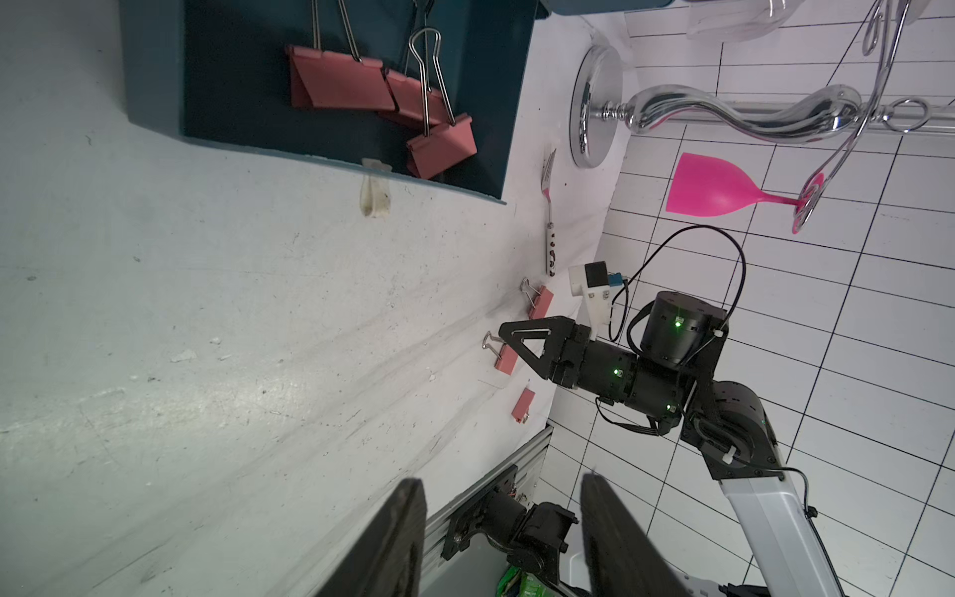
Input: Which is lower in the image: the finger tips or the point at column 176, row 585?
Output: the point at column 176, row 585
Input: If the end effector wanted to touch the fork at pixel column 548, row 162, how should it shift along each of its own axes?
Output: right: 7.1 centimeters, up: 4.1 centimeters, forward: 39.0 centimeters
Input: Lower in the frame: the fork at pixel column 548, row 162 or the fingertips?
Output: the fingertips
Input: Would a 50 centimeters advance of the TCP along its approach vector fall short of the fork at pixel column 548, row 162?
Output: no
